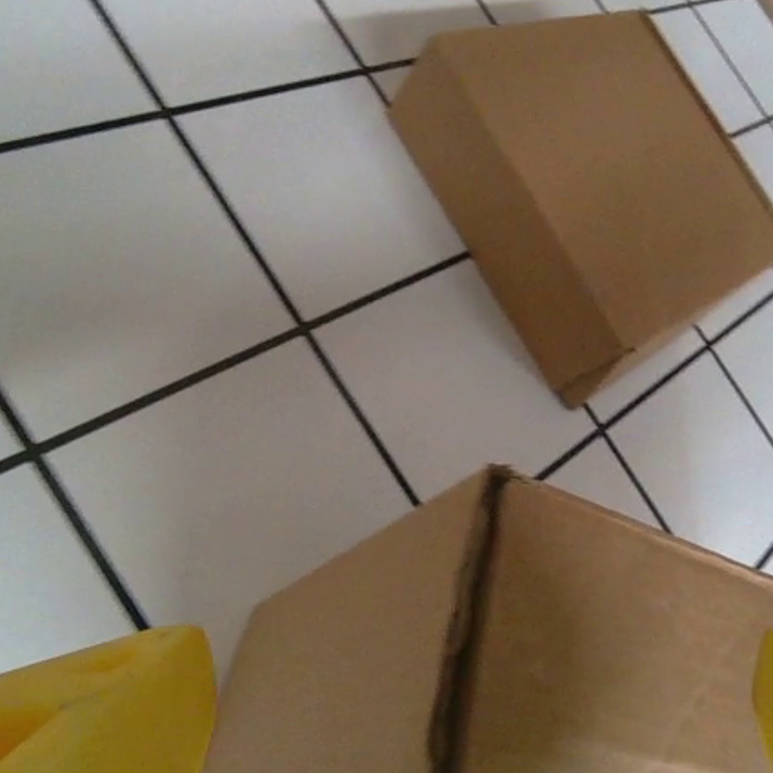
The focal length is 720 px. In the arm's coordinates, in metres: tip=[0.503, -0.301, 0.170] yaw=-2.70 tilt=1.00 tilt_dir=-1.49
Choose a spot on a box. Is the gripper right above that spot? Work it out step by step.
Box: at (597, 193)
Going straight down, the gripper lands at: (455, 665)
Gap right in the image ≈ 0.112 m
Gap up in the image ≈ 0.202 m
Image right, in the arm's axes = (cos(yaw), sin(yaw)) = (cos(-2.70), sin(-2.70)) = (-0.904, -0.427)
Image up, in the arm's axes = (-sin(yaw), cos(yaw)) = (0.427, -0.904)
Move = gap right × image right + gap up × image up = 0.112 × (-0.904, -0.427) + 0.202 × (0.427, -0.904) = (-0.015, -0.230) m
New position = tip + move = (0.503, -0.301) + (-0.015, -0.230) = (0.488, -0.531) m
Length of the move = √((-0.015)² + (-0.230)²) = 0.230 m
Lined up (within 0.02 m)? 0.230 ≥ 0.02, so no
